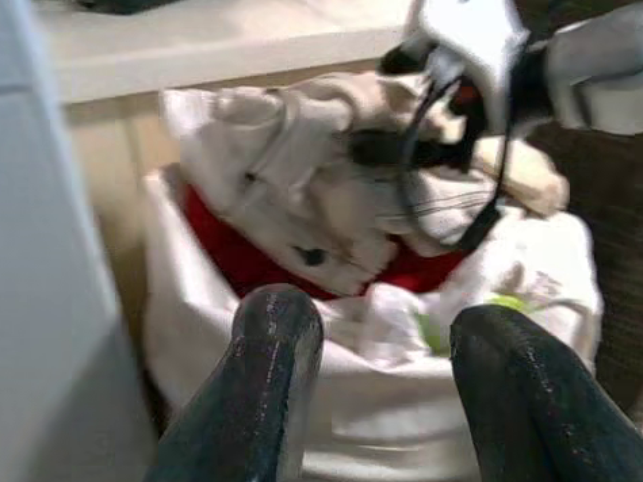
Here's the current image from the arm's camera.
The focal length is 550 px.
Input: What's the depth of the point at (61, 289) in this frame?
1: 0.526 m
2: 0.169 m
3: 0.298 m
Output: 3
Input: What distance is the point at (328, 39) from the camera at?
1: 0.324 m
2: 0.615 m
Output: 2
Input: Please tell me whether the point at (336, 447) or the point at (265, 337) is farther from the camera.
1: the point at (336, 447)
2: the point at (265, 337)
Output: 1
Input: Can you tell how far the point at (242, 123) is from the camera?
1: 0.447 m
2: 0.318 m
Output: 1
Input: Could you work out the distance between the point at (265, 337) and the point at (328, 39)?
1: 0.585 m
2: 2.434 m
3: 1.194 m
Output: 1
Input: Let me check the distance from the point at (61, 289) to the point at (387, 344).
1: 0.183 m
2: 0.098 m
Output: 1
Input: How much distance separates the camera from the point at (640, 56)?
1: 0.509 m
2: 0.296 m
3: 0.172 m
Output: 2
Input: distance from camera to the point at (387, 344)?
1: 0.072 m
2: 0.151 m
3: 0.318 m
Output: 3
